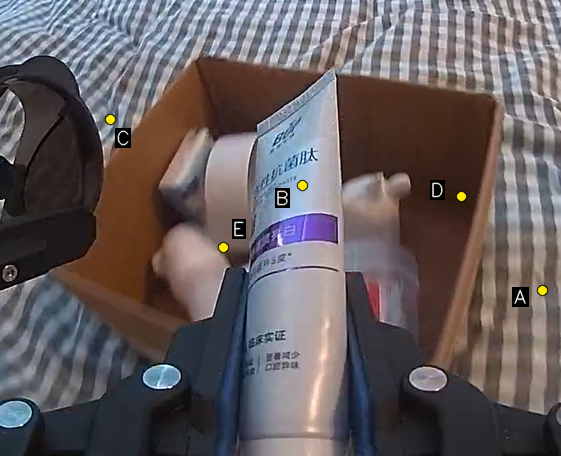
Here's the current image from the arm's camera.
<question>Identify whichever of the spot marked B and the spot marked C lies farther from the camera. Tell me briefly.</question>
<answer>It's the spot marked C.</answer>
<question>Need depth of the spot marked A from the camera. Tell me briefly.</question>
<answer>29.5 centimetres or so.</answer>
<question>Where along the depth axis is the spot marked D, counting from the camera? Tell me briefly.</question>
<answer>Roughly 33.8 centimetres from the viewpoint.</answer>
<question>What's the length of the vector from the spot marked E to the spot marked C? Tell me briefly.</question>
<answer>Best guess: 22.9 centimetres.</answer>
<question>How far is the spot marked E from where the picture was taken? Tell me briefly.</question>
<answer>Maybe 33.1 centimetres.</answer>
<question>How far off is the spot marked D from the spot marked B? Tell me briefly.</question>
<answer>About 25.6 centimetres, straight-line.</answer>
